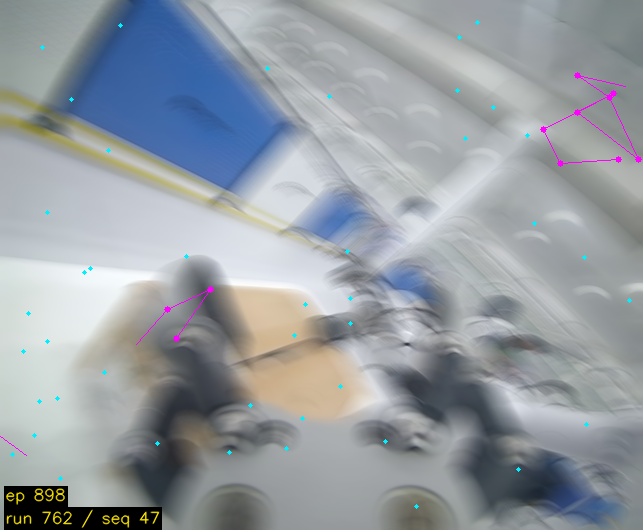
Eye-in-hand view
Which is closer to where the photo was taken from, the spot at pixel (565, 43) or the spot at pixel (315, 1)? the spot at pixel (565, 43)
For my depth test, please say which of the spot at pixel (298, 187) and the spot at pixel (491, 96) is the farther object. the spot at pixel (491, 96)
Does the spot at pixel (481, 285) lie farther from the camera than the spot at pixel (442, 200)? yes
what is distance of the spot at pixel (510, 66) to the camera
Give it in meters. 5.56 meters
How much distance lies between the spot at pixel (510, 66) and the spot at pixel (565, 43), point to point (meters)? 1.32 meters
